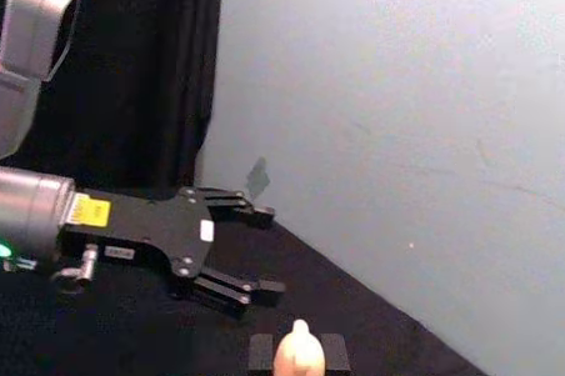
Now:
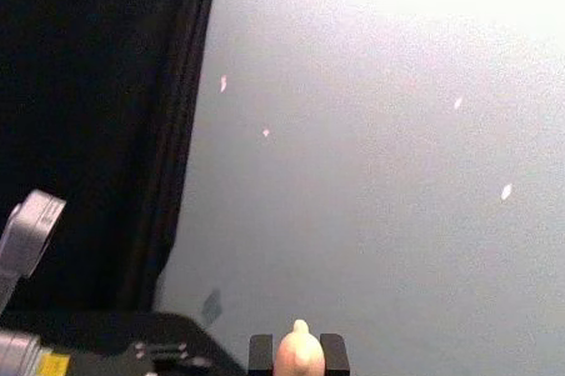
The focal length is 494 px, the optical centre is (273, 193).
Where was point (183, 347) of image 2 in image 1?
[239, 195]
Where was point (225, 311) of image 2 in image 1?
[273, 181]
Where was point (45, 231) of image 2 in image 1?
[58, 11]
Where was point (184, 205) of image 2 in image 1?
[219, 73]
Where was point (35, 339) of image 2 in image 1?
[68, 181]
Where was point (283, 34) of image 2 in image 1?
out of view
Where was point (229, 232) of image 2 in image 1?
[273, 95]
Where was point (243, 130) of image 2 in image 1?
out of view
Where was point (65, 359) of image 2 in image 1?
[106, 203]
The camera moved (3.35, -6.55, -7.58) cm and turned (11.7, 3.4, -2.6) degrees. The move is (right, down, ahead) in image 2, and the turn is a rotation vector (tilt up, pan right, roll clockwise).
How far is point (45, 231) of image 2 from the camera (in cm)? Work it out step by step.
In image 1: (58, 11)
Lens distortion: small
With the camera's turn undone = (58, 11) rotated by (-11.7, -3.4, 2.6) degrees = (41, 106)
Shift in y = 106 − 231 = -125 px
Pixels from centre = 106 − 193 = -87 px
Depth = (focal length × move down − pixels from centre × move ahead) ÷ shift = (494 × (-6.55) − (-87) × (-7.58)) ÷ (-125) = (-3235.7 − 659.46) ÷ (-125) = -3895.16 ÷ (-125) = 31.2 cm
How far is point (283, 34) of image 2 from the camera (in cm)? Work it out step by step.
In image 1: out of view, so can't triangulate
Depth ≈ 81.0 cm
